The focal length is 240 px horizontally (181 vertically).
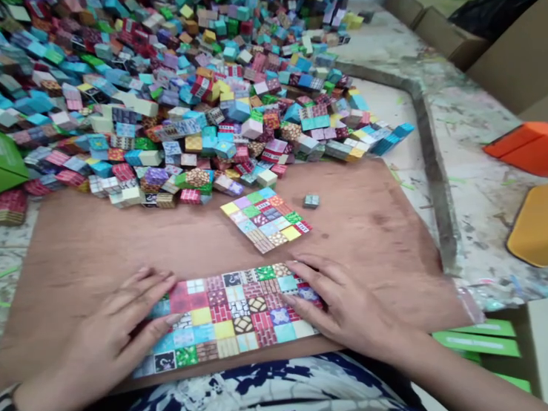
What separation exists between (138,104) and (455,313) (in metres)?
0.521

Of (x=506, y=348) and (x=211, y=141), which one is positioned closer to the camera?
(x=211, y=141)

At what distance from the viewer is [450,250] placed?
32.0cm

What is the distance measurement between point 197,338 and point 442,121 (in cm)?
65.6

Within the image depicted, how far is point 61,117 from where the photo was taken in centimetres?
30.3

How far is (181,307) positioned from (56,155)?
0.289 metres

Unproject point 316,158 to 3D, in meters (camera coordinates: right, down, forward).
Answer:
(0.068, -0.101, 0.397)

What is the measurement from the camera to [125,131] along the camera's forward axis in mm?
295

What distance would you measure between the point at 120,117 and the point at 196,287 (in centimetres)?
28.5

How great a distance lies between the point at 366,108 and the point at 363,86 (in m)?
0.137

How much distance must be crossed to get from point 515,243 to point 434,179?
6.40 inches

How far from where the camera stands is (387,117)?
514 mm

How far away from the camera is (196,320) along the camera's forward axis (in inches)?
9.26

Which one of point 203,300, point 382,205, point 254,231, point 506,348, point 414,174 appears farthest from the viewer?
point 506,348

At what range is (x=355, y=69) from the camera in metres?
0.556

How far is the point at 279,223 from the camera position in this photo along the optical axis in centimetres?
31.0

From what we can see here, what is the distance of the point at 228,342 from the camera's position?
22.9 cm

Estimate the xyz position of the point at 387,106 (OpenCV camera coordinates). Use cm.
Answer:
(24.2, -28.0, 53.9)

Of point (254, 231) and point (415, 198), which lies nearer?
point (254, 231)

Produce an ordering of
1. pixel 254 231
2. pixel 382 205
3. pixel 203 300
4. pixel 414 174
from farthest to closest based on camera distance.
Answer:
pixel 414 174, pixel 382 205, pixel 254 231, pixel 203 300

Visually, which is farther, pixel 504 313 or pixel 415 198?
pixel 504 313

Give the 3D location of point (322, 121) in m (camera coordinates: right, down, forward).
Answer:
(0.069, -0.162, 0.358)

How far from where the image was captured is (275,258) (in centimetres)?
30.1
